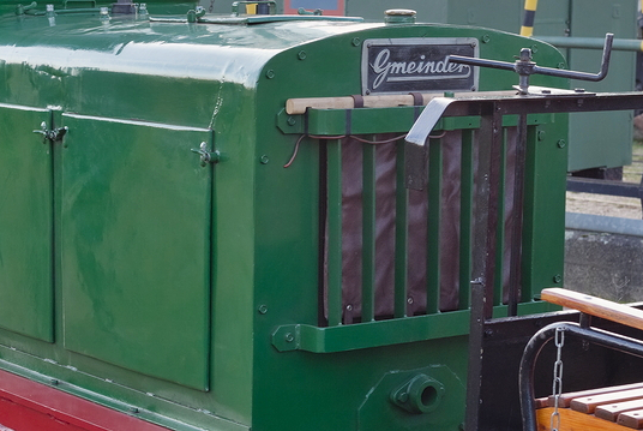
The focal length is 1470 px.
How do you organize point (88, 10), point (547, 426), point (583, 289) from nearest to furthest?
point (547, 426) → point (88, 10) → point (583, 289)

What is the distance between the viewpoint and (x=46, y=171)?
4423 millimetres

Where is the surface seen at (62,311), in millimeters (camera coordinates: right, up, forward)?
(-787, -292, 4425)

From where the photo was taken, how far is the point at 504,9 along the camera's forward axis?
12.5 meters

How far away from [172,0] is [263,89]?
1.64 meters

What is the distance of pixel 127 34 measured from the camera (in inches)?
172

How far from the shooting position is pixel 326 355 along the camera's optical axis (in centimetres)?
394

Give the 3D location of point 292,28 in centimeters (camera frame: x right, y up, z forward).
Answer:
(-8, 53, 417)

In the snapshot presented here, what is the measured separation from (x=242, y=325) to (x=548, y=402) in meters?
0.83

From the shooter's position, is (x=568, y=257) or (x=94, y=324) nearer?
(x=94, y=324)

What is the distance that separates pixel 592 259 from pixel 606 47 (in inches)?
212

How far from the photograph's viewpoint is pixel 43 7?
196 inches

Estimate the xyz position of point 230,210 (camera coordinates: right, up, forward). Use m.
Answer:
(-0.24, 0.01, 3.82)

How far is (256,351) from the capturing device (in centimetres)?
380

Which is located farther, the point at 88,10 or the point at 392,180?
the point at 88,10

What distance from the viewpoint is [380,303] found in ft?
13.2

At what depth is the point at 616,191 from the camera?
999cm

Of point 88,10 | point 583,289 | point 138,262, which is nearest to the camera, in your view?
point 138,262

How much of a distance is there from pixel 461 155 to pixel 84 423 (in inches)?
50.3

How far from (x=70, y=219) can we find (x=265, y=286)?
826 millimetres

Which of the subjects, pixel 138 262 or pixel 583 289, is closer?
pixel 138 262

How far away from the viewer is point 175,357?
4029 millimetres

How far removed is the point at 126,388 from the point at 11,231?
0.71 m
